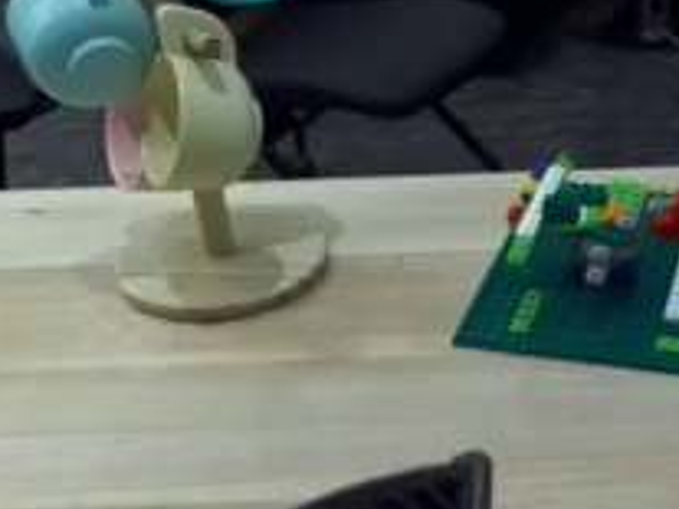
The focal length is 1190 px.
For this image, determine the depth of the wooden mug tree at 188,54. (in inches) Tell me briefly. 19.9 inches from the camera.
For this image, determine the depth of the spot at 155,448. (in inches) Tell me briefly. 19.0 inches from the camera.
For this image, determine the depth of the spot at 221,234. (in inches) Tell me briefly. 23.4 inches from the camera.
